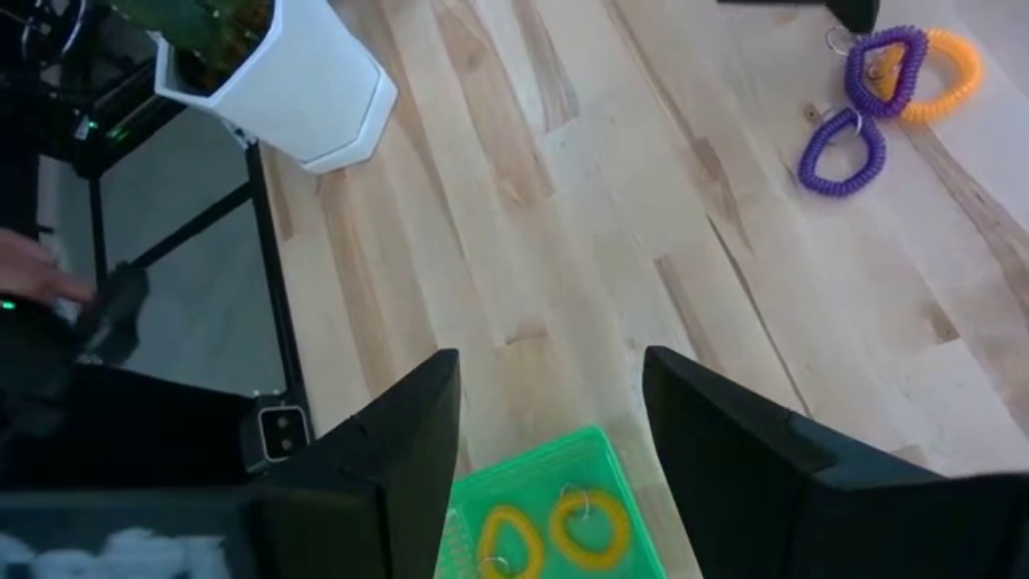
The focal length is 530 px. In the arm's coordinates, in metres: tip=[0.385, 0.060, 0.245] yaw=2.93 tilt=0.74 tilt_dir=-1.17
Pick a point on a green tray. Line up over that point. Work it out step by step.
Green tray: pixel (523, 483)
Spot straight below the gripper: (716, 395)
Gap right in the image ~ -0.130 m
Gap up in the image ~ -0.059 m
Image right, in the arm's axes = (cos(yaw), sin(yaw)) = (cos(2.93), sin(2.93)) = (-0.978, 0.210)
Image up, in the arm's axes = (-sin(yaw), cos(yaw)) = (-0.210, -0.978)
Move = gap right * image right + gap up * image up = -0.130 * (-0.978, 0.210) + (-0.059) * (-0.210, -0.978) = (0.140, 0.030) m
New position = tip + move = (0.385, 0.060) + (0.140, 0.030) = (0.525, 0.090) m
Distance to move = sqrt(0.140**2 + 0.030**2) = 0.143 m
Already lined up (within 0.02 m)? 0.143 >= 0.02, so no
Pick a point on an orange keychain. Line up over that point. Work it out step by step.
Orange keychain: pixel (949, 45)
Spot straight below the gripper: (716, 395)
Gap right in the image ~ 0.146 m
Gap up in the image ~ 0.199 m
Image right, in the arm's axes = (cos(yaw), sin(yaw)) = (cos(2.93), sin(2.93)) = (-0.978, 0.210)
Image up, in the arm's axes = (-sin(yaw), cos(yaw)) = (-0.210, -0.978)
Move = gap right * image right + gap up * image up = 0.146 * (-0.978, 0.210) + 0.199 * (-0.210, -0.978) = (-0.185, -0.164) m
New position = tip + move = (0.385, 0.060) + (-0.185, -0.164) = (0.200, -0.104) m
Distance to move = sqrt((-0.185)**2 + (-0.164)**2) = 0.247 m
Already lined up (within 0.02 m)? 0.247 >= 0.02, so no
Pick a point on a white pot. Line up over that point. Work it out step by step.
White pot: pixel (309, 95)
Spot straight below the gripper: (716, 395)
Gap right in the image ~ -0.265 m
Gap up in the image ~ 0.228 m
Image right, in the arm's axes = (cos(yaw), sin(yaw)) = (cos(2.93), sin(2.93)) = (-0.978, 0.210)
Image up, in the arm's axes = (-sin(yaw), cos(yaw)) = (-0.210, -0.978)
Move = gap right * image right + gap up * image up = -0.265 * (-0.978, 0.210) + 0.228 * (-0.210, -0.978) = (0.211, -0.279) m
New position = tip + move = (0.385, 0.060) + (0.211, -0.279) = (0.596, -0.219) m
Distance to move = sqrt(0.211**2 + (-0.279)**2) = 0.350 m
Already lined up (within 0.02 m)? 0.350 >= 0.02, so no
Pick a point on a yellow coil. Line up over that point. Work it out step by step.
Yellow coil: pixel (576, 504)
Spot straight below the gripper: (716, 395)
Gap right in the image ~ -0.091 m
Gap up in the image ~ -0.070 m
Image right, in the arm's axes = (cos(yaw), sin(yaw)) = (cos(2.93), sin(2.93)) = (-0.978, 0.210)
Image up, in the arm's axes = (-sin(yaw), cos(yaw)) = (-0.210, -0.978)
Move = gap right * image right + gap up * image up = -0.091 * (-0.978, 0.210) + (-0.070) * (-0.210, -0.978) = (0.104, 0.049) m
New position = tip + move = (0.385, 0.060) + (0.104, 0.049) = (0.489, 0.109) m
Distance to move = sqrt(0.104**2 + 0.049**2) = 0.115 m
Already lined up (within 0.02 m)? 0.115 >= 0.02, so no
